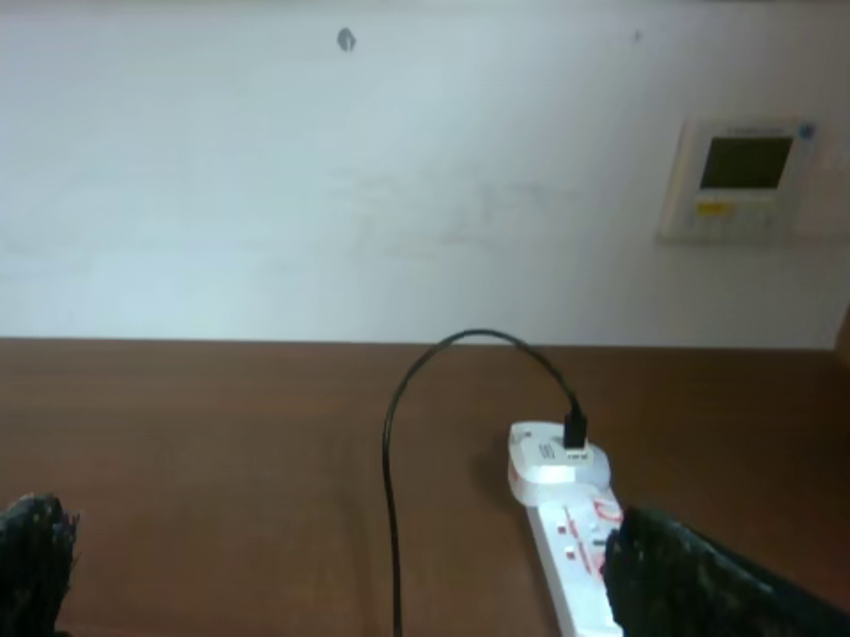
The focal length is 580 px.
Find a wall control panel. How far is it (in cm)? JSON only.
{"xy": [751, 174], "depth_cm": 59.3}
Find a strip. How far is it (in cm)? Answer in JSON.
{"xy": [565, 542], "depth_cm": 39.4}
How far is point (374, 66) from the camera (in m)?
0.570
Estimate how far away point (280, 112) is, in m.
0.592
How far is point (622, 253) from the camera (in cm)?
64.5
